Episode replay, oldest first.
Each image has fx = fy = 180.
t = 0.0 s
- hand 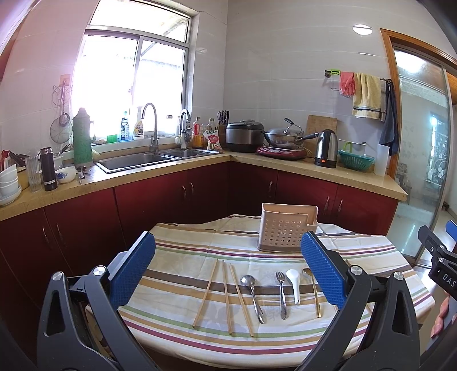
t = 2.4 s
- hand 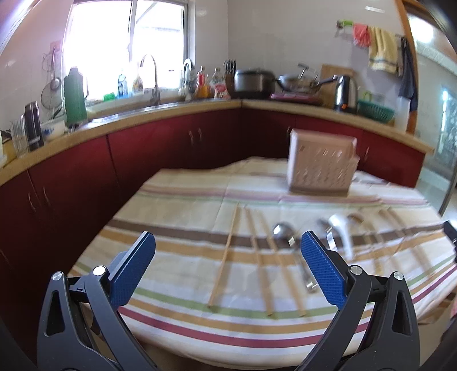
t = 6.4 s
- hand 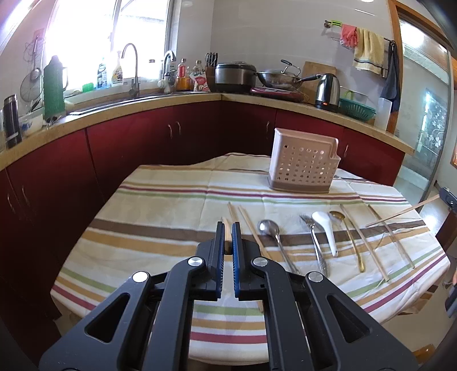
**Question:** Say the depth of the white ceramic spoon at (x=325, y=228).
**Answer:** roughly 0.303 m

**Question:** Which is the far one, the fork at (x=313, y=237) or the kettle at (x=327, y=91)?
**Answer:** the kettle

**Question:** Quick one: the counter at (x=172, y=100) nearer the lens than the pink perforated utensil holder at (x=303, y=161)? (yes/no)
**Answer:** no

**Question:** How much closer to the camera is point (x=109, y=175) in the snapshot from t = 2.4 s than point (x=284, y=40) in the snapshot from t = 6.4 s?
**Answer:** 0.482 m

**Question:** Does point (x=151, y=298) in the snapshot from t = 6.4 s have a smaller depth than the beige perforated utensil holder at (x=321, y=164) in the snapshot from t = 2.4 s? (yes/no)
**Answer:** yes

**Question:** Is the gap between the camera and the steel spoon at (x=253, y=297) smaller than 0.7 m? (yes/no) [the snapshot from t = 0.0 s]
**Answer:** yes

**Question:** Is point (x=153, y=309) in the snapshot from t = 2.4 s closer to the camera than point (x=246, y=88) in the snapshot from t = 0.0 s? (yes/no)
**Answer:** yes

